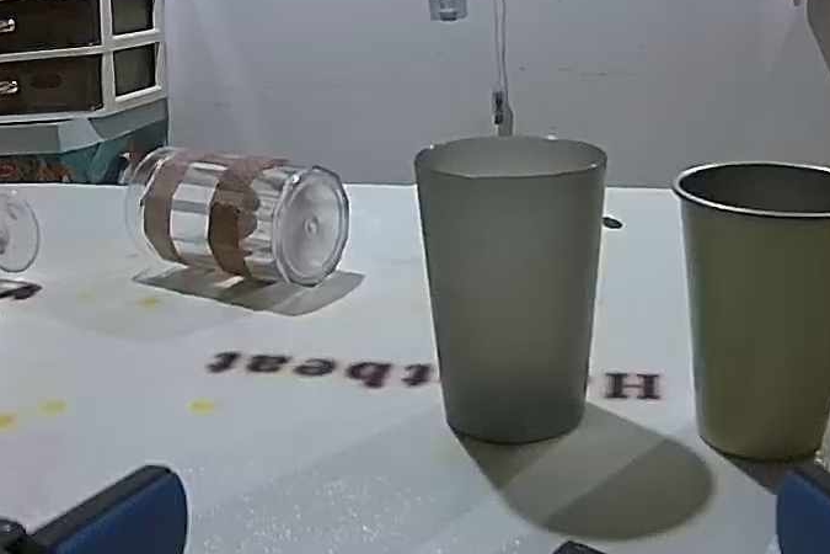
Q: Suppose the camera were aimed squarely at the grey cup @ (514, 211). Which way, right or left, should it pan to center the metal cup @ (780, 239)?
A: right
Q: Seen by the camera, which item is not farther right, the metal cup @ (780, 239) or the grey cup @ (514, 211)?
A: the grey cup
